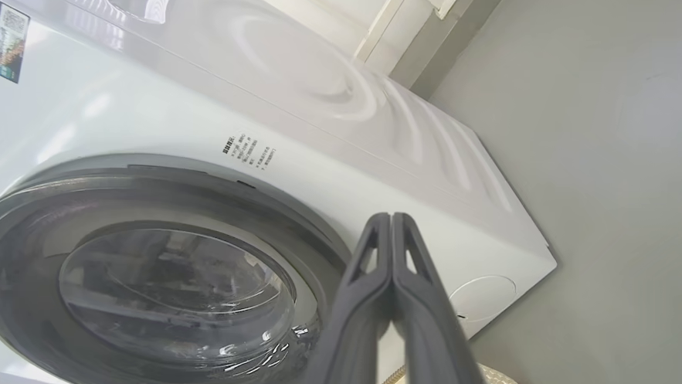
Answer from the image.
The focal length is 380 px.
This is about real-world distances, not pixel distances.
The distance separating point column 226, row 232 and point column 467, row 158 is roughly 0.389 m.
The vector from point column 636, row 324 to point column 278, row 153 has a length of 0.430 m.
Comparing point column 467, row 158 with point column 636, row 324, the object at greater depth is point column 467, row 158.
